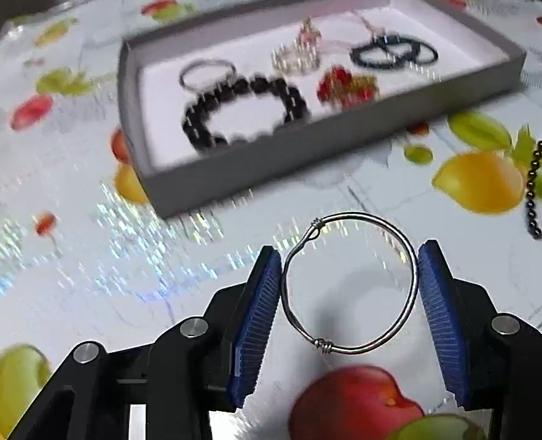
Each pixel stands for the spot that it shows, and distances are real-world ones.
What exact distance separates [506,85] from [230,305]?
27.4 cm

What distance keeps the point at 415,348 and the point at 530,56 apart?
0.324m

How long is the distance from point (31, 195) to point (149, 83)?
0.140 metres

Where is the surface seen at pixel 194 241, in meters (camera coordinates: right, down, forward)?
(-0.041, 0.012, 0.201)

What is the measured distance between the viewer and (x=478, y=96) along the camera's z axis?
0.788 ft

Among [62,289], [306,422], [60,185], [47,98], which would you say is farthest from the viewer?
[47,98]

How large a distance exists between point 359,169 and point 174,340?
16.7cm

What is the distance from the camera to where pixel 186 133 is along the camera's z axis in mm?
237

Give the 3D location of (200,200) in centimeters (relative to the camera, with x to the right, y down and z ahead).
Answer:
(-3.9, -1.0, 20.9)

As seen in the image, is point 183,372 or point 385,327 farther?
point 385,327

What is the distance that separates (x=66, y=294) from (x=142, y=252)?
5.3 centimetres

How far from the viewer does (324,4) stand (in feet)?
1.106

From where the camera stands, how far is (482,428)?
12.3cm

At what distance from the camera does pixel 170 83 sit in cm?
29.7

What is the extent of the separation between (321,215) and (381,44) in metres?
0.198

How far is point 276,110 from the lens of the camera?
10.18 inches

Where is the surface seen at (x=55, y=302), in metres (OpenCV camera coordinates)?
(-0.123, 0.049, 0.185)

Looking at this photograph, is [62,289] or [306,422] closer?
[306,422]

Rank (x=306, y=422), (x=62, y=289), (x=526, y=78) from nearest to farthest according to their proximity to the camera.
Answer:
(x=306, y=422) < (x=62, y=289) < (x=526, y=78)

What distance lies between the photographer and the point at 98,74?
33.2cm

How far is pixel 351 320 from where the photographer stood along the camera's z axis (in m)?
0.165

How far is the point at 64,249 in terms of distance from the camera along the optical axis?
0.675ft

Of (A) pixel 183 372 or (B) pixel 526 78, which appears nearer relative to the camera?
(A) pixel 183 372
